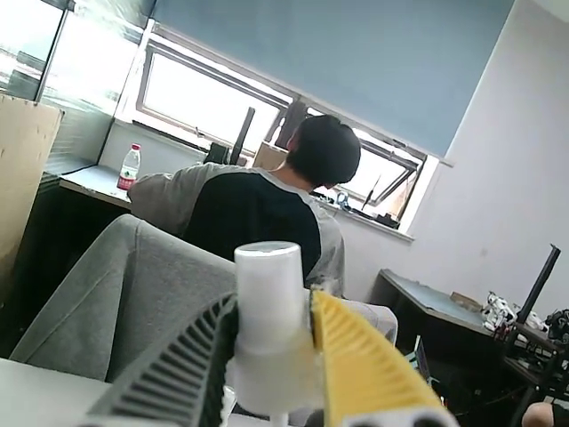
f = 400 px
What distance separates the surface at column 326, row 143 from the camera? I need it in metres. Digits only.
0.94

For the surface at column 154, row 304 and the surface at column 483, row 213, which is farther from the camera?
surface at column 483, row 213

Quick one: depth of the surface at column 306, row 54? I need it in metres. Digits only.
2.24

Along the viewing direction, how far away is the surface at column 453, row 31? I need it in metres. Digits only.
2.36

